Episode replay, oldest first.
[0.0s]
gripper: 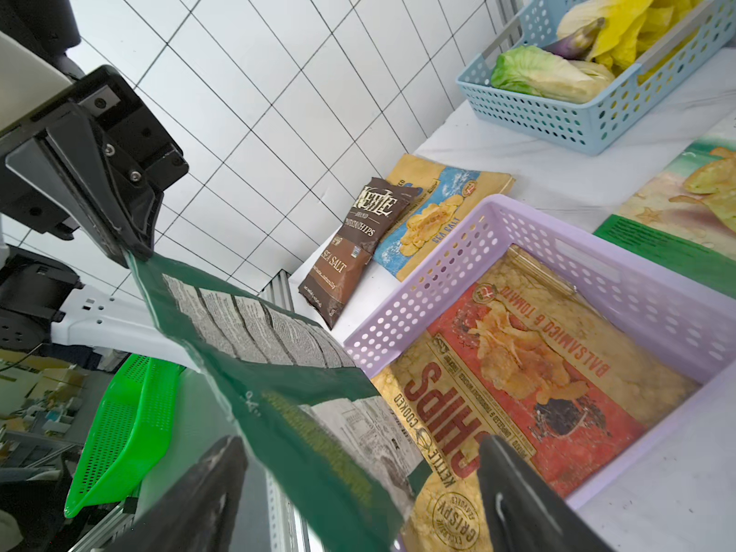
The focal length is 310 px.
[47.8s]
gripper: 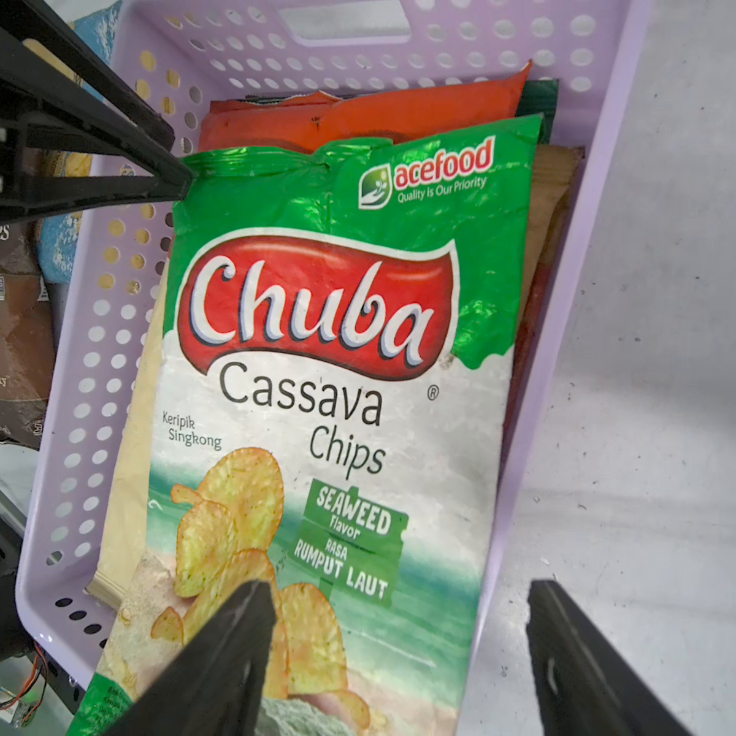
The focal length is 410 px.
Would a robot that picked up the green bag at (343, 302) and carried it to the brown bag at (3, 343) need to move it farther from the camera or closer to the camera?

farther

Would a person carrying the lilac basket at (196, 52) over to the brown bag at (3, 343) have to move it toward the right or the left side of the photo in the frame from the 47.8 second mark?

left

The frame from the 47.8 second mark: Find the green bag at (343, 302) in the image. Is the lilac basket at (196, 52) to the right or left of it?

left

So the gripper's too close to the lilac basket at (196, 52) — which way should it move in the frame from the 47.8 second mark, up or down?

down

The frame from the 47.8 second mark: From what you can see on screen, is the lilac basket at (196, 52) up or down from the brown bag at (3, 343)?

up

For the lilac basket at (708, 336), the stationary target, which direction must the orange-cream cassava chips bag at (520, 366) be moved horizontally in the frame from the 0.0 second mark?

right

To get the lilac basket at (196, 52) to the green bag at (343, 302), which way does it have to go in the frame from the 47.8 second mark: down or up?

down

